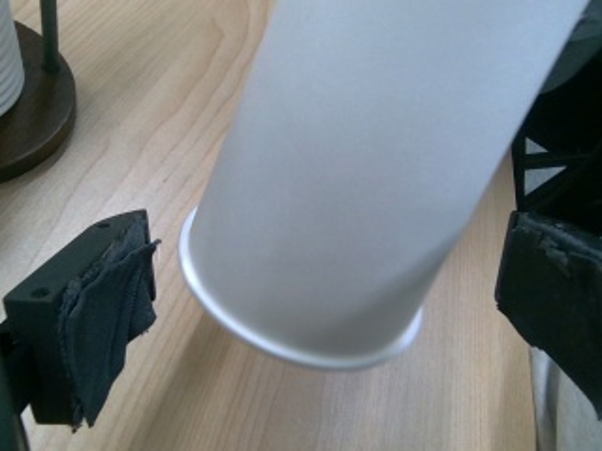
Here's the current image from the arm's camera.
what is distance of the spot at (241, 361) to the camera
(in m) roughly 0.171 m
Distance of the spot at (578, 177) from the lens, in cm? roughly 38.1 cm
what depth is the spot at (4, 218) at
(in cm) roughly 16.2 cm
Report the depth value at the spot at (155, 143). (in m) roughly 0.210 m
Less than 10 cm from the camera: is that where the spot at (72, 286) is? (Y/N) Y
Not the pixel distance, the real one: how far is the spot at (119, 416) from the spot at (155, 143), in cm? roughly 13.1 cm
